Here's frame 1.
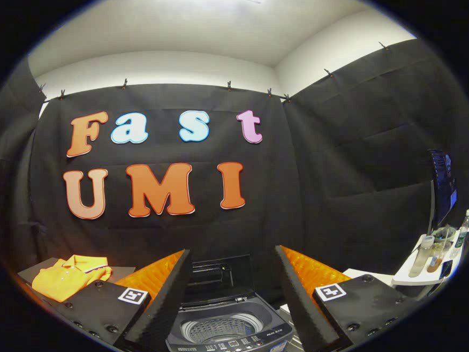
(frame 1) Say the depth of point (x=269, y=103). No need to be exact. 139 cm
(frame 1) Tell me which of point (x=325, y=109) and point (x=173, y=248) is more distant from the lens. point (x=325, y=109)
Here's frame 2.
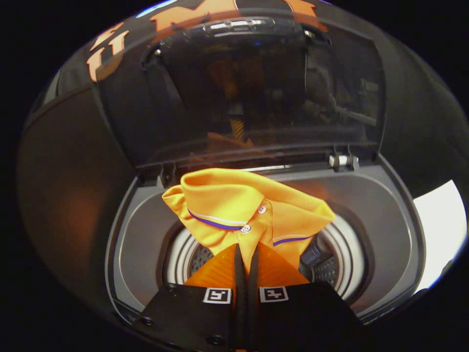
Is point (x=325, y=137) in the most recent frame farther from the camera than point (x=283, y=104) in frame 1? nope
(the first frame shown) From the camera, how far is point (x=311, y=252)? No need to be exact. 114 cm
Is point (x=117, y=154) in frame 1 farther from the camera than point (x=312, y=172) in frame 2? yep
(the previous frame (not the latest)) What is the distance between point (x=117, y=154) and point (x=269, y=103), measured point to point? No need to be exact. 126 cm
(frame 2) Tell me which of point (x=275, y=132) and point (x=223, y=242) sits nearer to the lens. point (x=223, y=242)
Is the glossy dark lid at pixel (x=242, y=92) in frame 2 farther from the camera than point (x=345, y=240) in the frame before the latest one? nope
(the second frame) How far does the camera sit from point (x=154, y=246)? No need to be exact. 18 cm
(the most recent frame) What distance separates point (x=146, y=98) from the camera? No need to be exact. 19 cm
